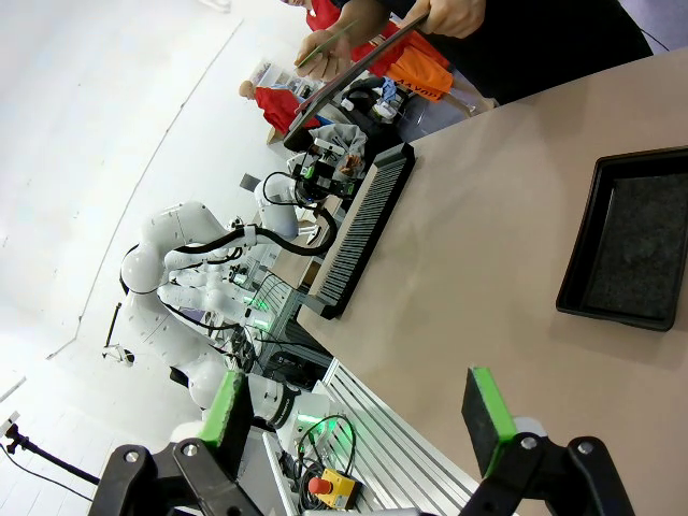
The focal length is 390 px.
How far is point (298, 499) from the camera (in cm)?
92.7
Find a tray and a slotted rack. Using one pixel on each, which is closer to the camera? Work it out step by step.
Tray: at (629, 242), depth ~ 31.7 cm
Slotted rack: at (360, 230), depth ~ 98.9 cm
Compare the depths: 31.7 < 98.9
Closer to the camera: tray
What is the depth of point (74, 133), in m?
4.142
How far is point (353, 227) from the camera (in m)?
1.060
